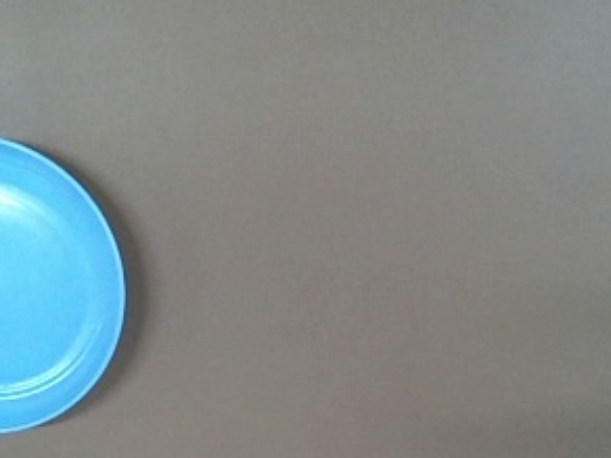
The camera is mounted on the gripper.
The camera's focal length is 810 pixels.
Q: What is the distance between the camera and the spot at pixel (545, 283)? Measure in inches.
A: I'd say 21.7 in.
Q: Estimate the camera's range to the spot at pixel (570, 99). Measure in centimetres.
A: About 54.1 cm from the camera.
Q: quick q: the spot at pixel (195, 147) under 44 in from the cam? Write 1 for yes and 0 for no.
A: 1
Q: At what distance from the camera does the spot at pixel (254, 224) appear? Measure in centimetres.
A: Close to 54.4 cm.
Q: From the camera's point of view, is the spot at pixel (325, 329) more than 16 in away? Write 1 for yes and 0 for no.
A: 1
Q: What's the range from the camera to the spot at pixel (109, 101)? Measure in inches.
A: It's about 21.0 in away.
